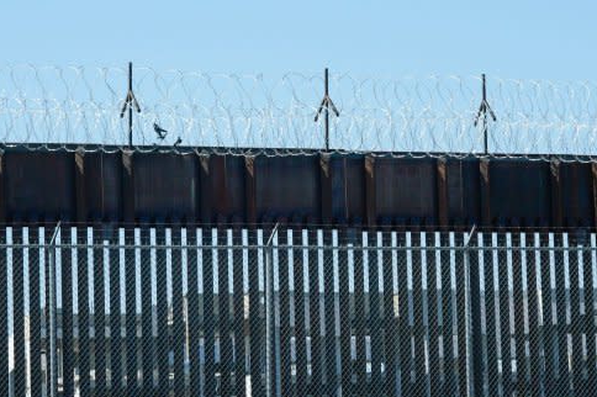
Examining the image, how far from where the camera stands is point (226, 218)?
26.9m

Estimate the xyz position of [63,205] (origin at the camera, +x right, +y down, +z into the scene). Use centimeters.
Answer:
(-343, 10, 2620)

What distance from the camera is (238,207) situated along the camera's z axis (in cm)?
2695

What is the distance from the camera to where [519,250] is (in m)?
26.2

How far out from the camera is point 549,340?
27.8 meters

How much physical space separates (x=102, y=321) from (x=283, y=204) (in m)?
3.58

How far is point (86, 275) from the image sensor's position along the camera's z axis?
24918 mm

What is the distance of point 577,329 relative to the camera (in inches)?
1093

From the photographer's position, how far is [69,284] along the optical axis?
24.9 m

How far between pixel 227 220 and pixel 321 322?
211cm

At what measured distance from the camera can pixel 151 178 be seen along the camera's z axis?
26525 millimetres

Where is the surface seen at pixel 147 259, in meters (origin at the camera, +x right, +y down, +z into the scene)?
(-2.12, 0.85, 25.15)

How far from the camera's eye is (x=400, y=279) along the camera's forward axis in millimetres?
26390

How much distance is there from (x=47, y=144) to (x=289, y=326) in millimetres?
4420

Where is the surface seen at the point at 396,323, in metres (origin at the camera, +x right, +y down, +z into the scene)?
(1.45, 1.86, 26.67)

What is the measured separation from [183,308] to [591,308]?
650 cm

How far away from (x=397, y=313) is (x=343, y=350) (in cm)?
98

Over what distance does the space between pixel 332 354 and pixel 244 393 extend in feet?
5.23
